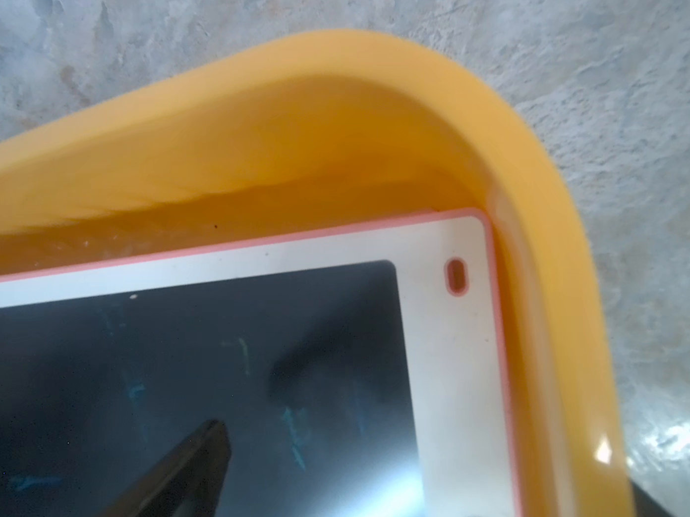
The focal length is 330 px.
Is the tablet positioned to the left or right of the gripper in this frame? Left.
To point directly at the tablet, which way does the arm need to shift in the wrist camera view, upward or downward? Up from the camera's view.
